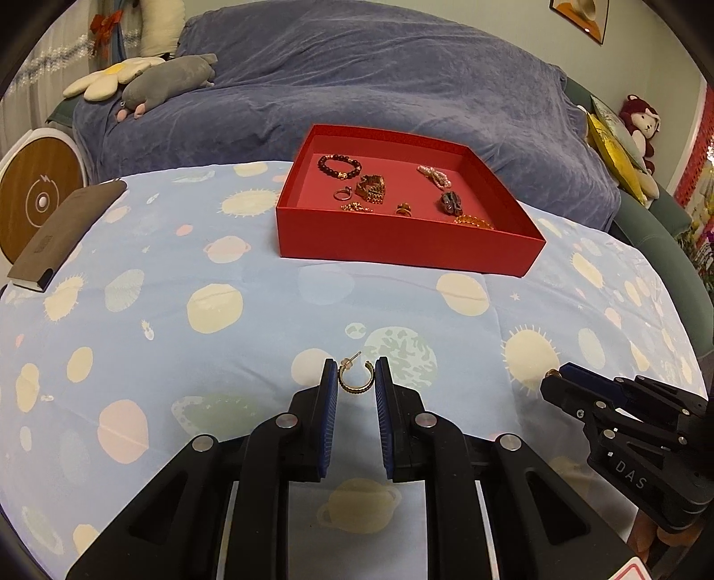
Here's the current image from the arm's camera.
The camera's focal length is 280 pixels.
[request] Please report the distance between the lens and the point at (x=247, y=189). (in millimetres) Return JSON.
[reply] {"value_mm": 287}
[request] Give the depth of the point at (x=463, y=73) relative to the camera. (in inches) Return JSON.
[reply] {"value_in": 32.1}
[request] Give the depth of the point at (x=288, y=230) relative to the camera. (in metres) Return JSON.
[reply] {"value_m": 0.202}
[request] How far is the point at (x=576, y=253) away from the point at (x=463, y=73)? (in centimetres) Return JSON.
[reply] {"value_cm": 103.1}
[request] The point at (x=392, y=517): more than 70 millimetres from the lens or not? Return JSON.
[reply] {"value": true}
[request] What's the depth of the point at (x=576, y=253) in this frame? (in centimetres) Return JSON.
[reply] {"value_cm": 31.0}
